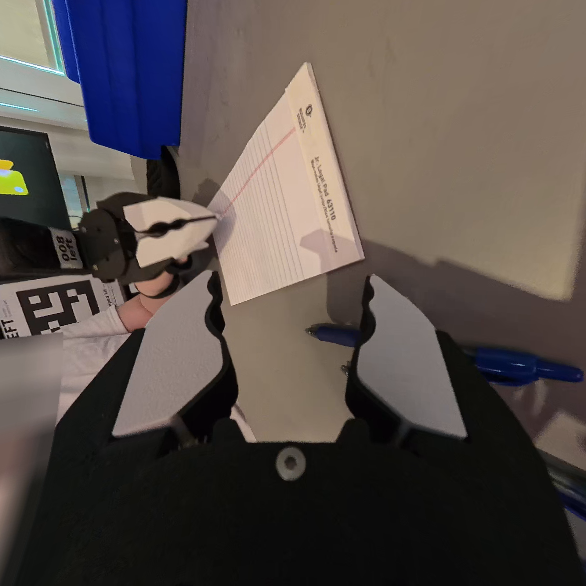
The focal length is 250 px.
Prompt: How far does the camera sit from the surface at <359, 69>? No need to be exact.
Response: I'd estimate 0.13 m.

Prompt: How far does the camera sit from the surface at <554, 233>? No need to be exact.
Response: I'd estimate 0.09 m.

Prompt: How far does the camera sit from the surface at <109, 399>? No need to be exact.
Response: I'd estimate 0.06 m.

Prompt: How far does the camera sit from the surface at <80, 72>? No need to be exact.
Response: I'd estimate 0.24 m.

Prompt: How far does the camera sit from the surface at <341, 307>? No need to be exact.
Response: I'd estimate 0.17 m.

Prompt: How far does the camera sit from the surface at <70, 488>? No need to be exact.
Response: I'd estimate 0.05 m.

